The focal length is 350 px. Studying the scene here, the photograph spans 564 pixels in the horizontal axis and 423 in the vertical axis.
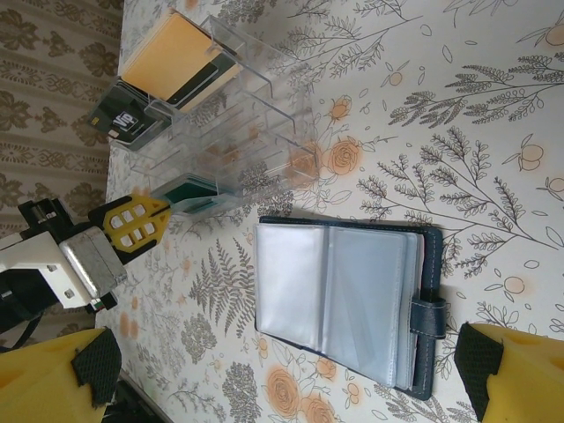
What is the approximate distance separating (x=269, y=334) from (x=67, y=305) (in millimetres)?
154

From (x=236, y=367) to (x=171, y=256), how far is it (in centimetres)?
17.7

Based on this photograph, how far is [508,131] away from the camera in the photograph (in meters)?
0.185

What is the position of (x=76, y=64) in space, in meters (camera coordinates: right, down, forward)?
(-0.405, -0.285, 0.661)

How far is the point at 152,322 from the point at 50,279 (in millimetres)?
282

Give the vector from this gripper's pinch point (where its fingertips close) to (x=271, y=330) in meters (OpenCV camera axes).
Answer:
(-0.012, 0.066, 0.200)

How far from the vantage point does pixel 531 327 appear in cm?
17.2

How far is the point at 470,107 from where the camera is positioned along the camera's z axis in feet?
0.656

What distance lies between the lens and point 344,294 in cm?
24.2

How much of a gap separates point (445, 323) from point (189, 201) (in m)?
0.245

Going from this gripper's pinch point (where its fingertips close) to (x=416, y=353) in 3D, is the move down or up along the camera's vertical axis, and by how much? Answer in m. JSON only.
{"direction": "down", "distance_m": 0.050}

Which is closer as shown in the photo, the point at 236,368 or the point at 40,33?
the point at 236,368

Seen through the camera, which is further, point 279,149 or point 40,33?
point 40,33

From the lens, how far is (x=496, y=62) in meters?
0.192

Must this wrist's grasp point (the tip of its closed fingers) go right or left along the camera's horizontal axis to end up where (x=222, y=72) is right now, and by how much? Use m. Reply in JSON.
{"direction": "left", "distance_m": 0.047}

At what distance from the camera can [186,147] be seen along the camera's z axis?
344 mm

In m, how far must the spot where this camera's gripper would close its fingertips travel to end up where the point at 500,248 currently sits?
0.148

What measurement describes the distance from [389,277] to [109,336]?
170 millimetres

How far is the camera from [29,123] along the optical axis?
0.615 m

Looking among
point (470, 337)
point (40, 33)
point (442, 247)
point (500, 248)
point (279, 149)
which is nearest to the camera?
point (470, 337)

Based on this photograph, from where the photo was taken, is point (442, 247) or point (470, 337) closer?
point (470, 337)

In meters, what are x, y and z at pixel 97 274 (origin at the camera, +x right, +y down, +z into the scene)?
(-0.116, 0.039, 0.212)

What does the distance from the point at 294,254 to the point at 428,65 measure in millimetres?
165

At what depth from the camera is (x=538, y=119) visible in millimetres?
176

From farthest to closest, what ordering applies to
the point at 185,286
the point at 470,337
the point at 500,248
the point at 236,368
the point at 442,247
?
the point at 185,286 → the point at 236,368 → the point at 442,247 → the point at 500,248 → the point at 470,337

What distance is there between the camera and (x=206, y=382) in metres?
0.373

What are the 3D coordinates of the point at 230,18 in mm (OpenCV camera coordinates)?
(-61, -219, 387)
